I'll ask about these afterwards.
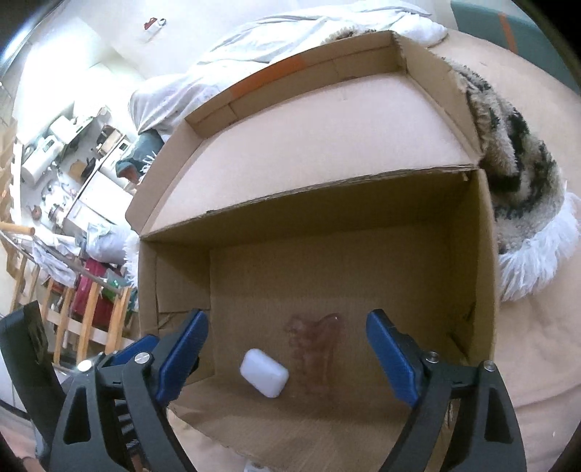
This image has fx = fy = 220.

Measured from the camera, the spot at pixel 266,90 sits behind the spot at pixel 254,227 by 3.3 cm.
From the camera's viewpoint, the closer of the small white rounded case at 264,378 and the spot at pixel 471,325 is the spot at pixel 471,325.
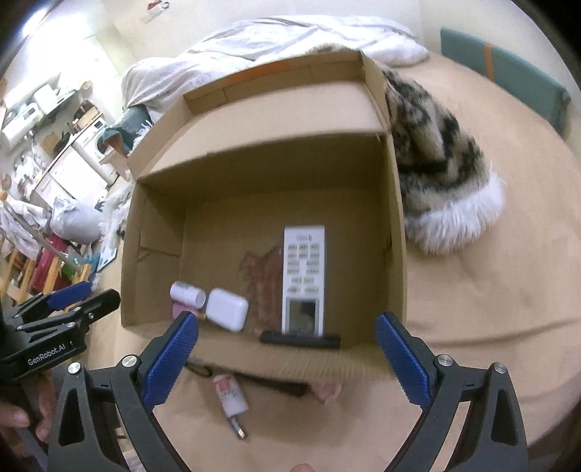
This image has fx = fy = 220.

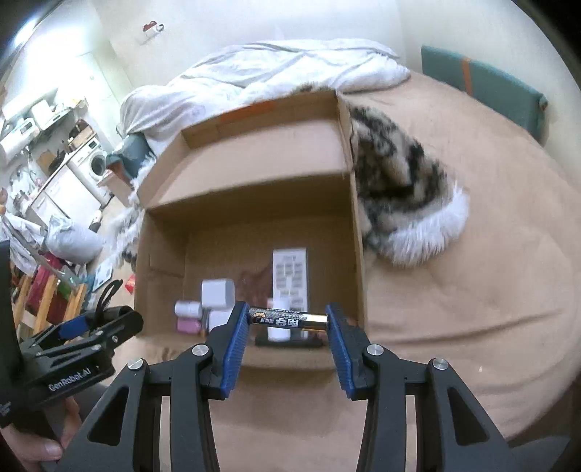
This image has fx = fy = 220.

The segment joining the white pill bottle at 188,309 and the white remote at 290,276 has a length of 16.3 cm.
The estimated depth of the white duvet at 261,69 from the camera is 86.2 cm.
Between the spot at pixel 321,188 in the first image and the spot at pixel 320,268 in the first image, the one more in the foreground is the spot at pixel 321,188 in the first image.
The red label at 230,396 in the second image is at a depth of 19.1 cm.
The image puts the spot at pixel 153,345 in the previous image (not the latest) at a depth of 7.4 cm.
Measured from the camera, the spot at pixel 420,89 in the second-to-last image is 18.8 cm away.
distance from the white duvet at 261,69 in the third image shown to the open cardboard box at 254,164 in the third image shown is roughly 103.9 cm
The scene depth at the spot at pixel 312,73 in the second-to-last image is 23.4 cm.
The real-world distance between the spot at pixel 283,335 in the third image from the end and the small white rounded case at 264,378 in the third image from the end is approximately 5.1 cm.
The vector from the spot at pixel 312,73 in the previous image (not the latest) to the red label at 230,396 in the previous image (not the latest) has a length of 40.8 cm.
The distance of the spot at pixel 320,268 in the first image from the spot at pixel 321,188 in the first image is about 11.2 cm.
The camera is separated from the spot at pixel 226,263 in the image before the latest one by 27.5 cm.
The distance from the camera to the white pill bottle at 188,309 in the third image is 30.0 cm.
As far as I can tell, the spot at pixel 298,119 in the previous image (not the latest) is 17.6 cm from the camera.
